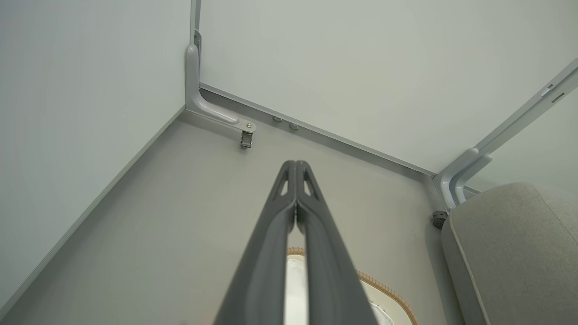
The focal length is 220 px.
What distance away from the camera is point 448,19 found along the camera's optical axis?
50.6 cm

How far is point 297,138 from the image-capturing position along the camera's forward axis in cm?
81.7

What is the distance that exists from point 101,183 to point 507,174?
1220mm

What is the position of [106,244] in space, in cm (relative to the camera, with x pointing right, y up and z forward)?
(-35.8, -17.6, 41.7)

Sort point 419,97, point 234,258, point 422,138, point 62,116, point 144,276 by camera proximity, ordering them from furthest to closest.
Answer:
point 422,138
point 419,97
point 234,258
point 144,276
point 62,116

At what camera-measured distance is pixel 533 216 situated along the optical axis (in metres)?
0.447

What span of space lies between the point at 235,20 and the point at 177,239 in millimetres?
556

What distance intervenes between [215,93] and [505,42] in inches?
32.13

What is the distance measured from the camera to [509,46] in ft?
1.707

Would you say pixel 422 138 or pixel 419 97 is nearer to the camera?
pixel 419 97

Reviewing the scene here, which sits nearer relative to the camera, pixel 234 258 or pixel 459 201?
pixel 234 258

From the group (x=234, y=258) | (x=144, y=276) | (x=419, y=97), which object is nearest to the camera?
(x=144, y=276)

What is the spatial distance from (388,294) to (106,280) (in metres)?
0.511

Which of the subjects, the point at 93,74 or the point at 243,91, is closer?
the point at 93,74

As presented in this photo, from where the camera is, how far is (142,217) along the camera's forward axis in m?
0.474

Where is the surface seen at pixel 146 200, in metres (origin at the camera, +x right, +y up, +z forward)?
(-0.328, -0.104, 0.500)

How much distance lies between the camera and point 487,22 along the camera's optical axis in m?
0.496

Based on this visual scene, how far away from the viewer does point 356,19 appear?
0.535 meters

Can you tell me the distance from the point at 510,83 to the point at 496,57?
0.330 feet

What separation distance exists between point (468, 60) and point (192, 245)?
81.5 cm

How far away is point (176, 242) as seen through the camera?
0.464m

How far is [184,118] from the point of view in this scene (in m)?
0.696

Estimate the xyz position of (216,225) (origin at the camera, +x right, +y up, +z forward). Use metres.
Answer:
(-0.170, -0.165, 0.517)
